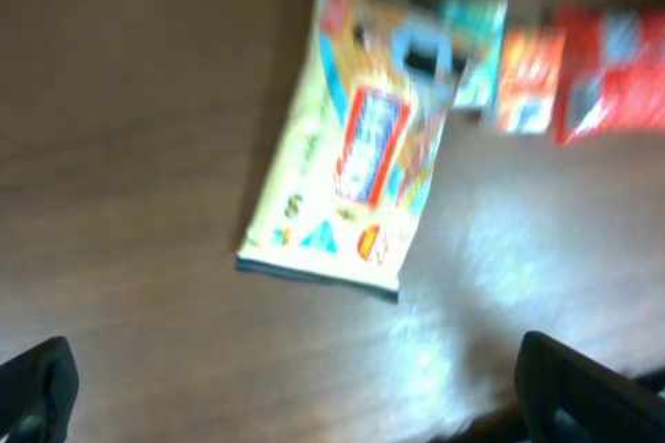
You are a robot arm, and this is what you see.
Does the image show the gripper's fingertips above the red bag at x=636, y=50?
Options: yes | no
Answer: no
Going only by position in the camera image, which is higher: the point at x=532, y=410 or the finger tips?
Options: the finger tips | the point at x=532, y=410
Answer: the finger tips
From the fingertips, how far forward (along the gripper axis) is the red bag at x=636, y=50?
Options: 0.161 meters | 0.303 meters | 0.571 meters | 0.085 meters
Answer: 0.303 meters
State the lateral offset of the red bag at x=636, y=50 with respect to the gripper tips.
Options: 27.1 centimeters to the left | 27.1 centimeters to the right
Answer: 27.1 centimeters to the right
